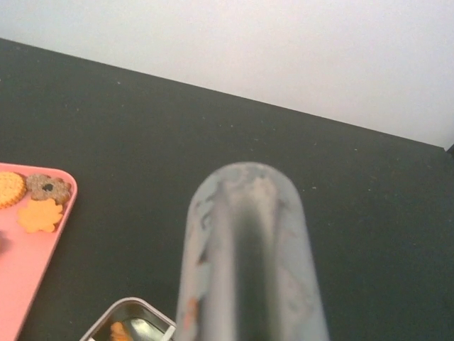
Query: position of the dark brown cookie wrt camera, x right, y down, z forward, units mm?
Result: (-211, 19, 346)
